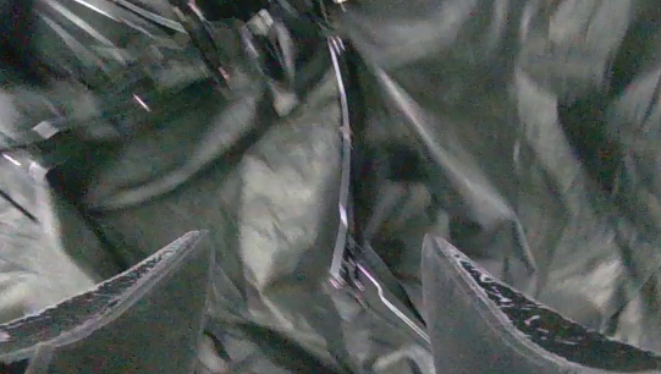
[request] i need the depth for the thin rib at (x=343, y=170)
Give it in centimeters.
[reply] 27 cm
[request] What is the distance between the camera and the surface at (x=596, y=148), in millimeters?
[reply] 242 mm
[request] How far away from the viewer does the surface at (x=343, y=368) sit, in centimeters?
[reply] 27 cm
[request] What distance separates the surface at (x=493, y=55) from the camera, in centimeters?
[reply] 26 cm
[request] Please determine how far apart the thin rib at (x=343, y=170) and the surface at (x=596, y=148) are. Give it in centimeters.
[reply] 12 cm
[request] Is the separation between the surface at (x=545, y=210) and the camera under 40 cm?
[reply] yes
